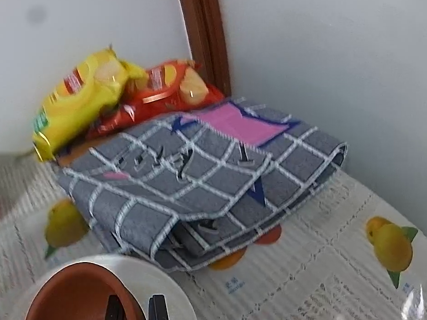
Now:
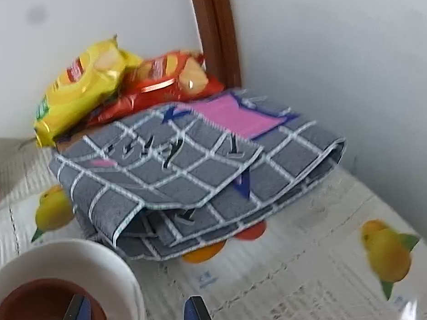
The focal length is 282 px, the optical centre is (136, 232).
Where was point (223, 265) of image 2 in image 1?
[248, 270]
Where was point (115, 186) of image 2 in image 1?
[142, 200]
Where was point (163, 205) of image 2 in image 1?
[193, 215]
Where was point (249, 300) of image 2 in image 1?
[276, 300]
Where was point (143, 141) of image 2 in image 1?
[154, 152]
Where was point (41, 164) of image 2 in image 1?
[42, 179]
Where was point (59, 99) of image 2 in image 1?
[59, 112]
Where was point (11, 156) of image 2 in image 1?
[8, 172]
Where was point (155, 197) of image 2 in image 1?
[181, 208]
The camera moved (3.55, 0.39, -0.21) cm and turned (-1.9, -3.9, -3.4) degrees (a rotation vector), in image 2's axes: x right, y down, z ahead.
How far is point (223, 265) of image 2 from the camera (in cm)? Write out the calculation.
Match in image 1: (248, 270)
Lens distortion: too large to triangulate
Depth by eye ~ 21.3 cm
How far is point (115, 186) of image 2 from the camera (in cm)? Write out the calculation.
Match in image 1: (142, 200)
Lens distortion: small
With the camera's turn undone = (142, 200) rotated by (1.9, 3.9, 3.4) degrees = (164, 191)
Parallax in x = 164 - 115 = 49 px
Pixels from centre = 164 - 136 = 28 px
Depth = (focal length * move right - pixels from centre * move ahead) / parallax = (282 * 3.55 - 28 * (-0.21)) / 49 = (1001.1 - (-5.88)) / 49 = 1006.98 / 49 = 20.6 cm
